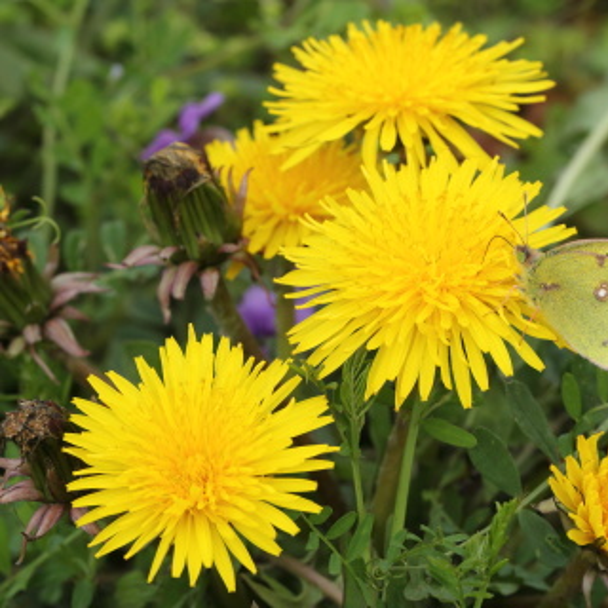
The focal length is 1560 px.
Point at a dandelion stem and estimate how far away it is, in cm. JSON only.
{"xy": [407, 470], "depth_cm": 23.5}
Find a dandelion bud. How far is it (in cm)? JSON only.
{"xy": [189, 206], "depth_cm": 24.2}
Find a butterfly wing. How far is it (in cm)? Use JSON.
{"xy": [607, 295], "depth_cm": 23.5}
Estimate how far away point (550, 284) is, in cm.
23.4
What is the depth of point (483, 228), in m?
0.234
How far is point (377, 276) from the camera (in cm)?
22.9
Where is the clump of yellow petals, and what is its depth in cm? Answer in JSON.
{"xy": [424, 276], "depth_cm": 22.7}
